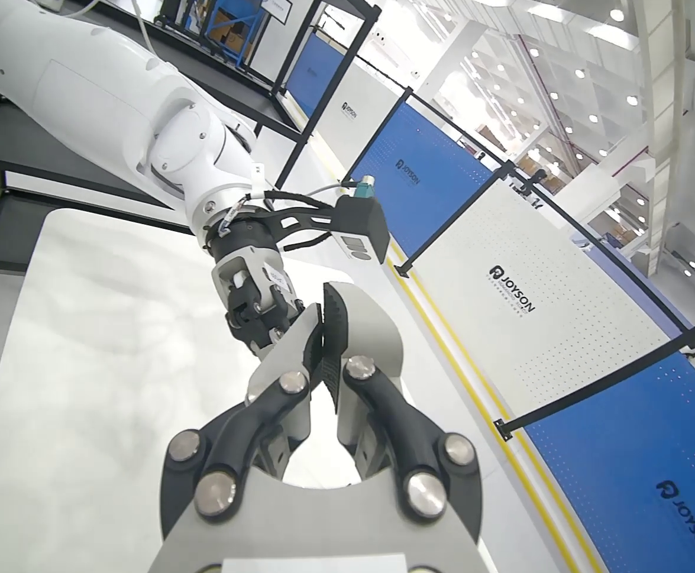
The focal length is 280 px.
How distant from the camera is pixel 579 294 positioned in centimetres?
135.1

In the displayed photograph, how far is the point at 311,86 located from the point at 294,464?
2.552 meters

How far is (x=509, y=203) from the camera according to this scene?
156.6 cm

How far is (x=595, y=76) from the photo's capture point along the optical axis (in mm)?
3903

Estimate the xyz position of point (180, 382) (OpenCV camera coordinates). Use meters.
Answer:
(-0.196, 0.113, 0.329)

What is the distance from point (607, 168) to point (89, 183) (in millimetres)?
5406

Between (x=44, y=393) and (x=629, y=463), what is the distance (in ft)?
6.778

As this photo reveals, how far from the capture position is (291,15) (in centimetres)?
228.1

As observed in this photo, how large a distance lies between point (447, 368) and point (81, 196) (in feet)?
6.300

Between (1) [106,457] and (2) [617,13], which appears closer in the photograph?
(1) [106,457]

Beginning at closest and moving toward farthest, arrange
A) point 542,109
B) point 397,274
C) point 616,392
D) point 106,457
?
point 106,457 < point 616,392 < point 397,274 < point 542,109

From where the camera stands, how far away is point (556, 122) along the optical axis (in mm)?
5029

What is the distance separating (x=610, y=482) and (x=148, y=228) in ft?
6.891

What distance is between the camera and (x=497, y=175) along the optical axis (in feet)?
5.360

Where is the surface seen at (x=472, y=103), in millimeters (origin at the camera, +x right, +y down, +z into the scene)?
(2156, -3156, 4930)

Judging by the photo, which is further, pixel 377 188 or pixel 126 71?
pixel 377 188

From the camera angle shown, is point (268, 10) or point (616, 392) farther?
point (268, 10)

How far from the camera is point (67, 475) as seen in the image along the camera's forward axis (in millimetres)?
223

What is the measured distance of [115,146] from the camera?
0.237 meters

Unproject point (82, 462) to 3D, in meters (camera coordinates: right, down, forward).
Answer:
(-0.234, 0.156, 0.235)

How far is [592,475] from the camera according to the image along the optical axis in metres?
1.401

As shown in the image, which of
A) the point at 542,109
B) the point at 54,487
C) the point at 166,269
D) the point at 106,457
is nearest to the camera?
the point at 54,487

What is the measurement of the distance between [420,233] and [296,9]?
2.214 m
